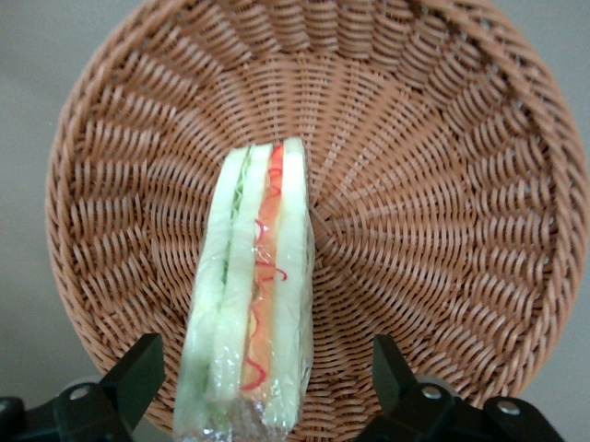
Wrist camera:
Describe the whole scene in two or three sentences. A round, brown woven basket sits on a plain grey surface. Inside it is a sandwich in clear wrapping, with pale layers and an orange and red filling. Two black gripper fingers reach in from the bottom corners of the view.
Along the viewing direction, how far away is point <237, 342>? 14 centimetres
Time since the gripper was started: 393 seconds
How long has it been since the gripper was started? It has been 393 seconds since the gripper was started.
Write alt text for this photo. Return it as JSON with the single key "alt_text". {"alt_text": "A plastic-wrapped sandwich in a round brown wicker basket, with black gripper fingers at the bottom edge."}
Depth reading at the sandwich @ <250, 303>? 15 centimetres
How far off is point <140, 109> from whoever took this picture? 21 centimetres
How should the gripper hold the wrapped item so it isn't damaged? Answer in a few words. Gently, without squeezing hard.
